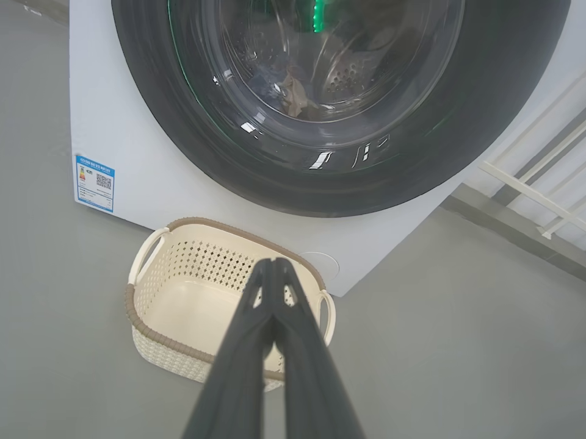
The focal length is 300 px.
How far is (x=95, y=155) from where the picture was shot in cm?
49.3

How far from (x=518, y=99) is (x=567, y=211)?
173.2 cm

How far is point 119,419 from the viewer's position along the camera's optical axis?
14.76 inches

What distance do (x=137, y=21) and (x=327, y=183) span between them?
31.0cm

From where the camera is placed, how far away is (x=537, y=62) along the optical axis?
322 mm

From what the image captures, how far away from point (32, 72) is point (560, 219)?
2.395 meters

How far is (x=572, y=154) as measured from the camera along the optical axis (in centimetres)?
146.0

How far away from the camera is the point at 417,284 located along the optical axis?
0.909 meters

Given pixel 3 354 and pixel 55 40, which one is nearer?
pixel 3 354

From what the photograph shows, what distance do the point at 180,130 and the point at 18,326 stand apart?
367 mm

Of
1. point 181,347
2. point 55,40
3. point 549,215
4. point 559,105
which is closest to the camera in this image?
point 181,347

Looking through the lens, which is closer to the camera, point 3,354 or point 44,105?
point 3,354

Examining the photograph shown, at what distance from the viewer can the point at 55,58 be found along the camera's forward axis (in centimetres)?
90.0

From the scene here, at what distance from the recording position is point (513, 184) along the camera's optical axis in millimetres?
1529

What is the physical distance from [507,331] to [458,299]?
19.6cm

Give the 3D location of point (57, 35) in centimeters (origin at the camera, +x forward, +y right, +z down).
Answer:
(100.2, -81.7, -64.5)

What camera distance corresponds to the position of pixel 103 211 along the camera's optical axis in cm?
59.7

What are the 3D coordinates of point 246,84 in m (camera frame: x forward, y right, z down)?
(0.424, -0.064, -0.188)

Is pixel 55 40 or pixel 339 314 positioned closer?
pixel 339 314

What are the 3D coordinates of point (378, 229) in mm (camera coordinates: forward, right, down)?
(555, 159, 21)

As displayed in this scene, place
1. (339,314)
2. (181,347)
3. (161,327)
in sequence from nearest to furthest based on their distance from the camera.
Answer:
(181,347)
(161,327)
(339,314)

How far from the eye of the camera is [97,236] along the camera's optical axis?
55.4cm

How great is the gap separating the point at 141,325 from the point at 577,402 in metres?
1.251
